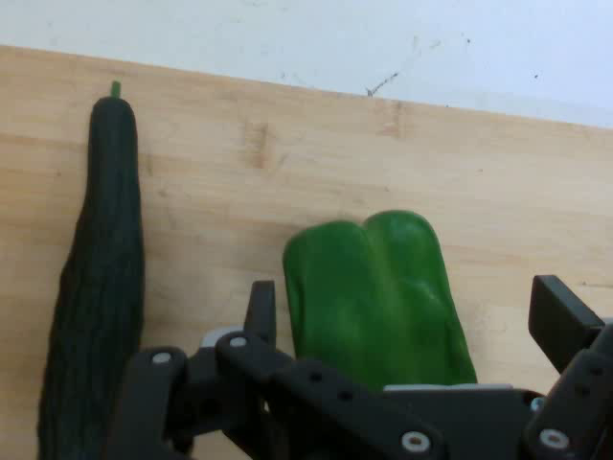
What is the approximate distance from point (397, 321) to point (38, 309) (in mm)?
154

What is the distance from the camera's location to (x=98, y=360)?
8.75 inches

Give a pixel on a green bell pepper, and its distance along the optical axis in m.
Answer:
(378, 297), 0.206 m

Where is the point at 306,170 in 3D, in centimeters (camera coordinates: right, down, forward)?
(-0.1, -2.8, 27.5)

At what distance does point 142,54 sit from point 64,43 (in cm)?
3.8

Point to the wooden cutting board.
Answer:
[288, 182]

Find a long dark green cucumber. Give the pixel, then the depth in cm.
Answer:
[96,287], 23.1 cm

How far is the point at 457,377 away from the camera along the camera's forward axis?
0.657 feet

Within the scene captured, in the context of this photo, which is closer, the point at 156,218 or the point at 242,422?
the point at 242,422

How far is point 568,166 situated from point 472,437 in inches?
8.41

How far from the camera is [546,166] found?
0.924ft

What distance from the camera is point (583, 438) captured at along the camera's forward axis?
9.3cm

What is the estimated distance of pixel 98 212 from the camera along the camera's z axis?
0.24 m

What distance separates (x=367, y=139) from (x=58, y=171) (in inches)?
5.69

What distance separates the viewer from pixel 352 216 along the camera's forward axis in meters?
0.27

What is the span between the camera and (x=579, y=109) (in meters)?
0.30

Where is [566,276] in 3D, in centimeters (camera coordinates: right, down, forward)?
(11.8, 2.2, 26.7)

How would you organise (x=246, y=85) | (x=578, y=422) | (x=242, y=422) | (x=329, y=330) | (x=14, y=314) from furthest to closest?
(x=246, y=85) → (x=14, y=314) → (x=329, y=330) → (x=242, y=422) → (x=578, y=422)

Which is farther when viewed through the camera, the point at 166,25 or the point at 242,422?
the point at 166,25

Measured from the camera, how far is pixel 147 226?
0.26 m
